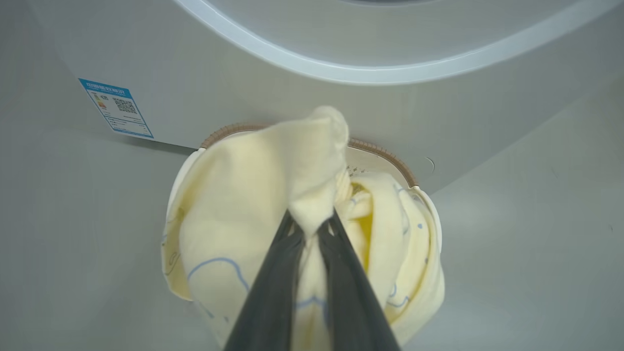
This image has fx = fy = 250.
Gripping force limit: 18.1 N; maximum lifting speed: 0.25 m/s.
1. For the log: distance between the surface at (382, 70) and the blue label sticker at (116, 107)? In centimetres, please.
36.0 centimeters
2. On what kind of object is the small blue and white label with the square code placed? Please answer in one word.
Appliance
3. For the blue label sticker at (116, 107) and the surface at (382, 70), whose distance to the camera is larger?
the blue label sticker at (116, 107)
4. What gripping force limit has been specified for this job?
The specified gripping force limit is 18.1 N.
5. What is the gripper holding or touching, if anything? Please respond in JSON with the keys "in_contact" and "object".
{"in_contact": true, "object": "cream fabric with blue line markings"}
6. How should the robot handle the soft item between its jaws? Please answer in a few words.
Grip firmly and lift slowly.
